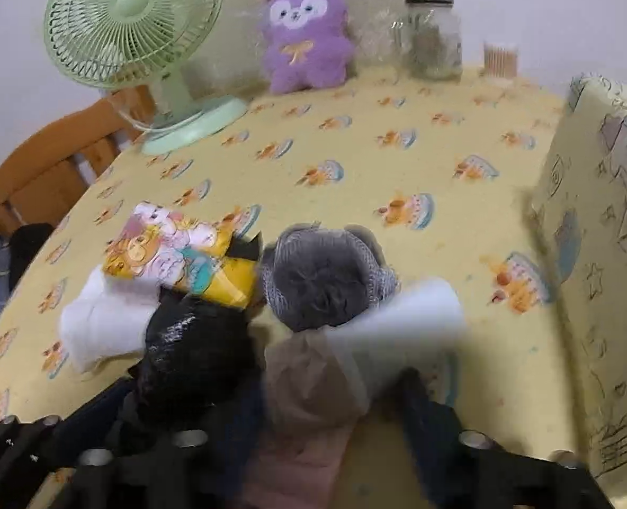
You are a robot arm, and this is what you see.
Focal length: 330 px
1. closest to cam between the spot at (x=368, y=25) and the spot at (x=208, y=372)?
The spot at (x=208, y=372).
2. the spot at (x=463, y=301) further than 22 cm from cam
No.
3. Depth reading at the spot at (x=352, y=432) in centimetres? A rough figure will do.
11 cm.
